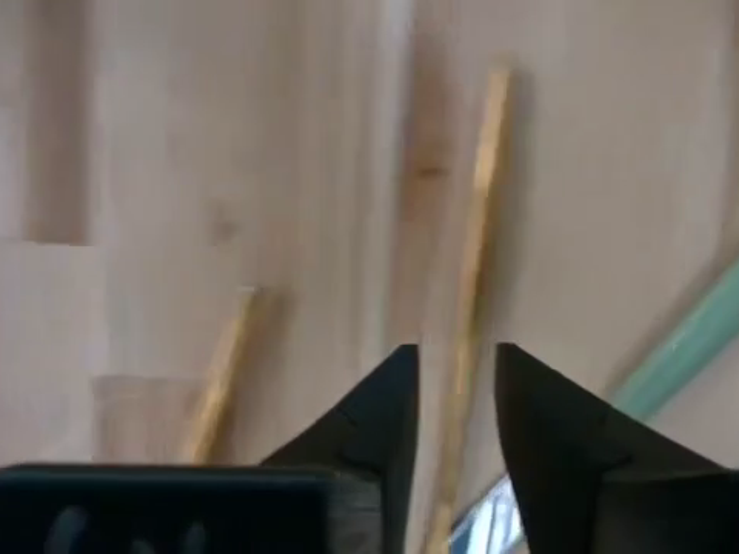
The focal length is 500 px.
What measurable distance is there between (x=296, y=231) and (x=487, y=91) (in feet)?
0.221

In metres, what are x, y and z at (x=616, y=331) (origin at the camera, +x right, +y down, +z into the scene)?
(0.077, 0.017, 0.148)

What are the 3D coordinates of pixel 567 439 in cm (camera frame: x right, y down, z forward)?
(2.6, 2.2, 6.4)

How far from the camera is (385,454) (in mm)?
60

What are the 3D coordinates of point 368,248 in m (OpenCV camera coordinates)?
(0.000, -0.008, 0.147)

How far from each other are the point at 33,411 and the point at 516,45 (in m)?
0.178

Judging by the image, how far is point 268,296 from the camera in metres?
0.150

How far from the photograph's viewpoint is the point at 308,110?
14.1 centimetres

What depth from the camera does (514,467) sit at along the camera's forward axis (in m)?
0.086

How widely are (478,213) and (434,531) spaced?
10.5cm

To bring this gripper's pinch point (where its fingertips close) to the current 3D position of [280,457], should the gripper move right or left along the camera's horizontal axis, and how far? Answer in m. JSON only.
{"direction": "left", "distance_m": 0.031}

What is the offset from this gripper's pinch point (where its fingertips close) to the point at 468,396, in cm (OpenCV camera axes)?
(1.1, 1.7, 4.6)

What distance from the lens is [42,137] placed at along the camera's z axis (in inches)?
5.70

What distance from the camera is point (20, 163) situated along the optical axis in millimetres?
146

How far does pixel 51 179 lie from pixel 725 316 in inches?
8.02

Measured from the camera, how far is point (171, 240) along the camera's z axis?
0.148 m

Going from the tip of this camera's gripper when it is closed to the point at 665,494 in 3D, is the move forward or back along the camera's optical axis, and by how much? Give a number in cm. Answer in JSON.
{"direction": "back", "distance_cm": 6.4}

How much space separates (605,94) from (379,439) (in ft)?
0.403

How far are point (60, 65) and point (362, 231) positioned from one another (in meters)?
0.092

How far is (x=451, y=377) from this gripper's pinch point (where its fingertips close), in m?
0.046

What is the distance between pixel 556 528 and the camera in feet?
0.225

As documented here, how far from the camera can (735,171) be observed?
5.46 inches
